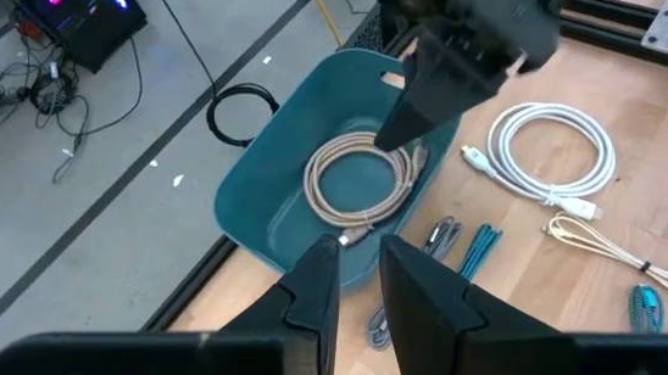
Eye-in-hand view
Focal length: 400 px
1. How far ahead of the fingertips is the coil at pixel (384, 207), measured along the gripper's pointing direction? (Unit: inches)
13.5 in
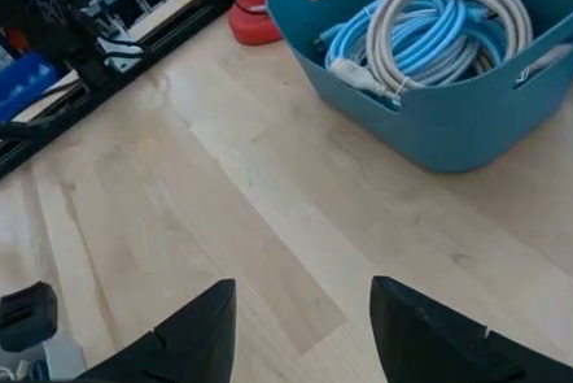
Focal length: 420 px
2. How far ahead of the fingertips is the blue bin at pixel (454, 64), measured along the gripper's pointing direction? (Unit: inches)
12.3 in
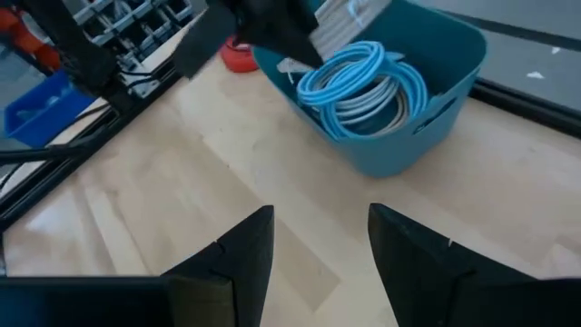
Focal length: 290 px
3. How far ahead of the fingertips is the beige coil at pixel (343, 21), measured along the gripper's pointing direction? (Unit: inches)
6.7 in
